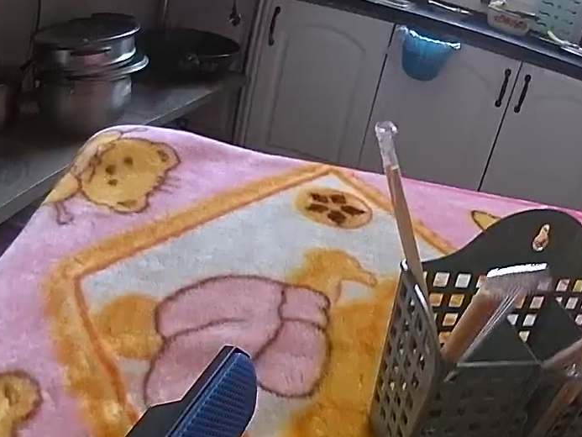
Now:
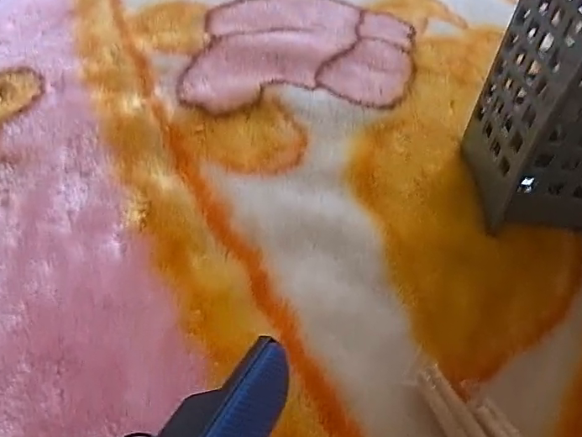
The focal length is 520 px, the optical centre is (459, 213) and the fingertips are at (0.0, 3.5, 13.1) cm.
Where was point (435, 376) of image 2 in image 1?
out of view
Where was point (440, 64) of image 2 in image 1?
[351, 336]
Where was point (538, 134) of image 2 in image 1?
[411, 432]
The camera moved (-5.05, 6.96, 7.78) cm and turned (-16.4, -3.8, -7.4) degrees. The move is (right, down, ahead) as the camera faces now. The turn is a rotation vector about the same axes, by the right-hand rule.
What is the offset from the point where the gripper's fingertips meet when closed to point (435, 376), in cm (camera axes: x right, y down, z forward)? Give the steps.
In image 1: out of view, so can't triangulate
Depth ≈ 16.9 cm
Right of the camera ≈ -0.8 cm
Down from the camera ≈ 5.5 cm
Offset = (right, down, depth) - fingertips = (-0.8, 5.5, 16.9) - (0.0, 3.5, 13.1) = (-0.8, 2.0, 3.8) cm
If I closed now, would that point be between the fingertips? no
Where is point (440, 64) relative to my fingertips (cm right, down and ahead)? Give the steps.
In image 1: (351, 336)
Lens distortion: too large to triangulate
Depth ≈ 33.8 cm
Right of the camera ≈ -1.3 cm
Down from the camera ≈ -10.0 cm
Offset = (right, down, depth) - fingertips = (-1.3, -10.0, 33.8) - (0.0, 3.5, 13.1) = (-1.3, -13.5, 20.7) cm
If I closed now, would that point be between the fingertips? no
